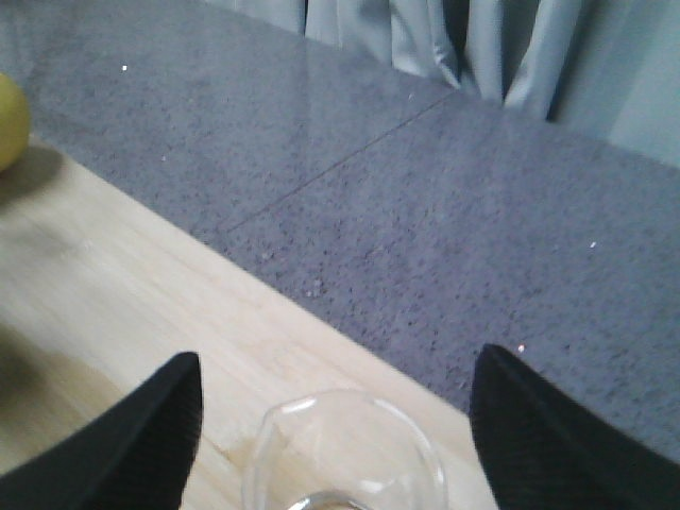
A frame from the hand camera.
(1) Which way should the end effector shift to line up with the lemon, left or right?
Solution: left
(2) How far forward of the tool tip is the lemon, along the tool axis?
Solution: 0.198 meters
